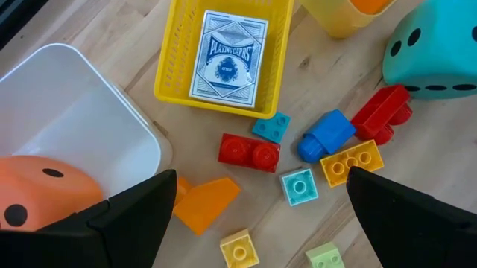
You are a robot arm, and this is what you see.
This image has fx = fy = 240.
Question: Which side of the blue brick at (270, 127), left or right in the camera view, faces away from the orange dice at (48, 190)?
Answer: right

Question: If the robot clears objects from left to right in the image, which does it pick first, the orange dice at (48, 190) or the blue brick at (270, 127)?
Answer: the orange dice

